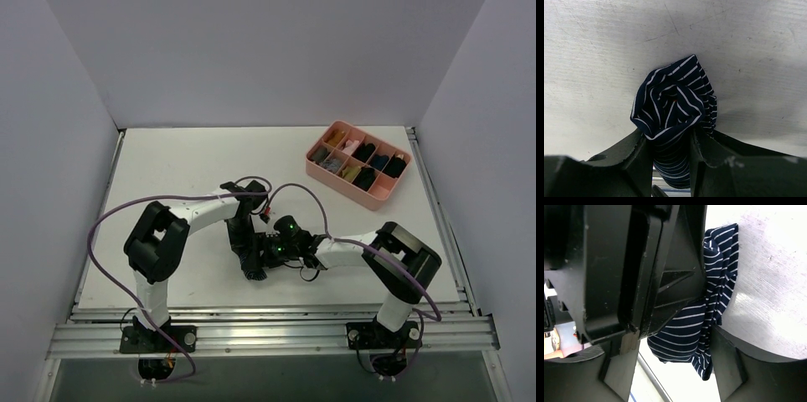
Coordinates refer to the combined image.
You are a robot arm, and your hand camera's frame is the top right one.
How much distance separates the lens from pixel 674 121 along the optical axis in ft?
0.41

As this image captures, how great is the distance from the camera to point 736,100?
0.501 feet

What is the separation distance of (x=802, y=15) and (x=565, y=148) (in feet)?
0.82

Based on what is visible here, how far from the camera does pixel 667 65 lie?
0.13 m

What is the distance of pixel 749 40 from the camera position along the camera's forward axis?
0.11 m

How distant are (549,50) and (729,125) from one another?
152 millimetres

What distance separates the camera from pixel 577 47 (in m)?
0.12

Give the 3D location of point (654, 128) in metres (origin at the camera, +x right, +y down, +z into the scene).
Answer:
(-0.013, 0.018, 0.119)

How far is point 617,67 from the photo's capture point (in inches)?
5.01

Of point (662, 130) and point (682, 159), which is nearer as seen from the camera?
point (662, 130)

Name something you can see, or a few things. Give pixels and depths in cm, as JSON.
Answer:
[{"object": "underwear", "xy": [673, 104], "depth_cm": 12.8}]

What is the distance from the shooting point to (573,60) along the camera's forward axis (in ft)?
0.40

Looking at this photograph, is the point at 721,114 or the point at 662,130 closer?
the point at 662,130

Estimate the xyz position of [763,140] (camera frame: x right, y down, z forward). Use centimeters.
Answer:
(9.5, 4.5, 20.4)

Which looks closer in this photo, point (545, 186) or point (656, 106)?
point (545, 186)

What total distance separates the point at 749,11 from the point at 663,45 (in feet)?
0.16

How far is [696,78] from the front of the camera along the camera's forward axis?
124mm

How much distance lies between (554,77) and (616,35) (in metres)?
0.06
